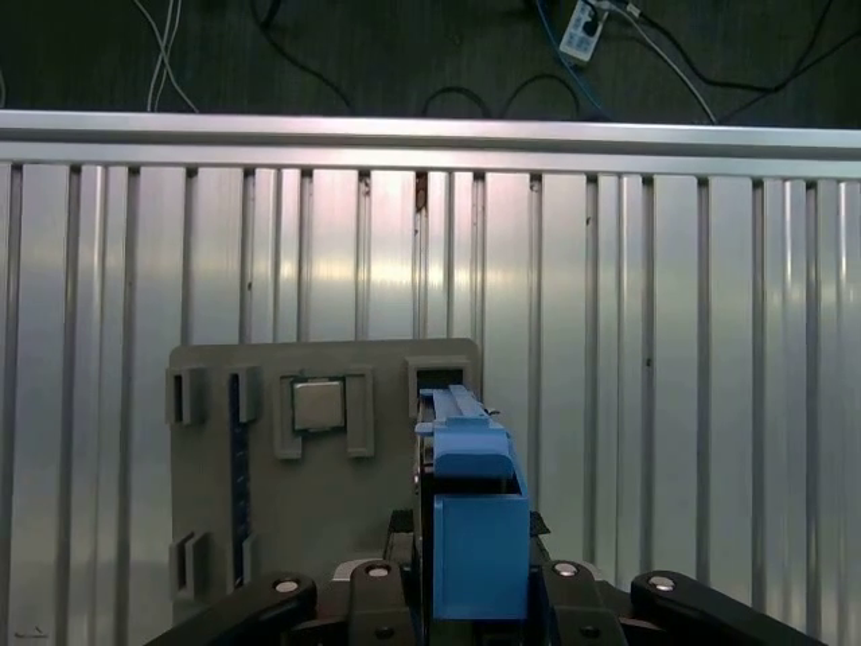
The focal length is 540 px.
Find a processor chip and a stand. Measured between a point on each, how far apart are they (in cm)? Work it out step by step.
Processor chip: pixel (316, 404), depth ~ 34.7 cm
Stand: pixel (322, 539), depth ~ 35.5 cm
Offset in the image plane ~ 9.1 cm
Depth offset = 35.5 - 34.7 = 0.8 cm
Straight-line distance = sqrt(offset in the image plane**2 + depth offset**2) = sqrt(9.1**2 + 0.8**2) = 9.1 cm
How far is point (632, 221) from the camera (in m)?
0.376
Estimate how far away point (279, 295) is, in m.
0.368
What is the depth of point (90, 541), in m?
0.360
